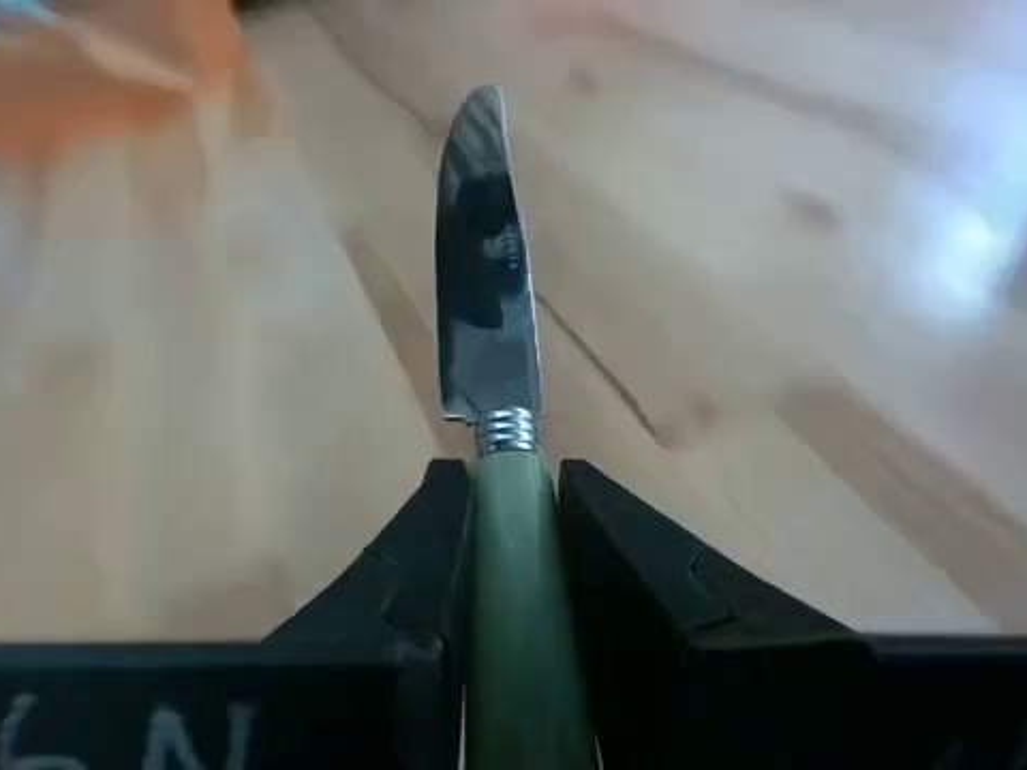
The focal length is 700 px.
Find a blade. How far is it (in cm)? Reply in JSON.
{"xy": [488, 324], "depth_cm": 12.4}
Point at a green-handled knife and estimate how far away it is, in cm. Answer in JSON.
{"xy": [531, 734], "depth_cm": 7.5}
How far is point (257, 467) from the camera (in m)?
0.181
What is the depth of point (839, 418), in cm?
14.8
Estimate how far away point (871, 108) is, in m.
0.234
